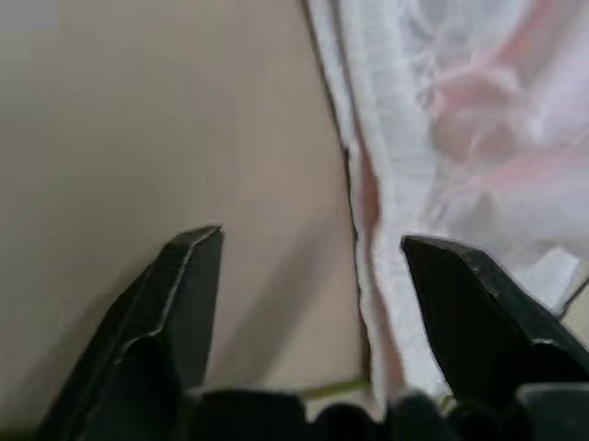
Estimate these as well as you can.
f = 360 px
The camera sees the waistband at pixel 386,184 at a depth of 15.7 centimetres.
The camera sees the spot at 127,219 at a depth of 9.2 centimetres.
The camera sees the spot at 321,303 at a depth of 15.1 centimetres.
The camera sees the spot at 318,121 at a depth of 13.5 centimetres.
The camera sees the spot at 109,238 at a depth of 9.0 centimetres.
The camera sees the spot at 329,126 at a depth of 13.9 centimetres.
